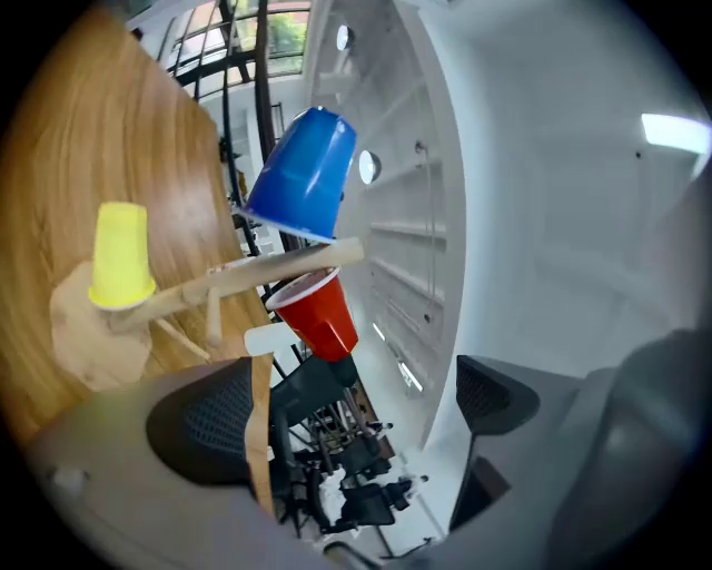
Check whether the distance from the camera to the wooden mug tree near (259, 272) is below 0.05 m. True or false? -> false
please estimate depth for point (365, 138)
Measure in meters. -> 4.11 m
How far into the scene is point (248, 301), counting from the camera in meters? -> 0.58 m
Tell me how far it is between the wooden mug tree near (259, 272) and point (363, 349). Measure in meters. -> 7.38 m
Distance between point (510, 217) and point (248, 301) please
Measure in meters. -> 2.10 m
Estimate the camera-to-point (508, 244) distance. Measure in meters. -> 1.33 m
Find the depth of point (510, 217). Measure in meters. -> 1.22 m
